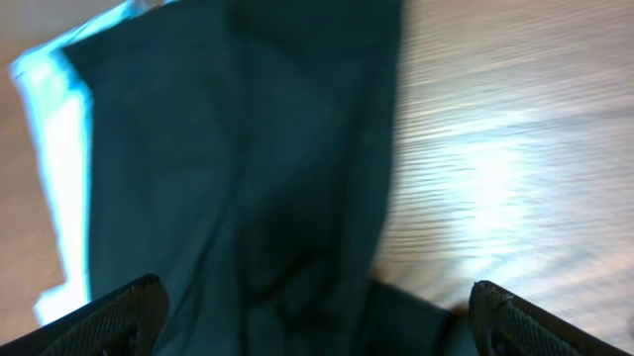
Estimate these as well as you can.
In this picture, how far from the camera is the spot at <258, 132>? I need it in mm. 253mm.
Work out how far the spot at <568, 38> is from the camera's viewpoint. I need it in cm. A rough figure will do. 22cm.
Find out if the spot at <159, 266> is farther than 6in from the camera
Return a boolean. True
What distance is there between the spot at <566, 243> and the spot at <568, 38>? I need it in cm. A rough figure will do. 14cm.
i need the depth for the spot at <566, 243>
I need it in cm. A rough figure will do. 22cm.
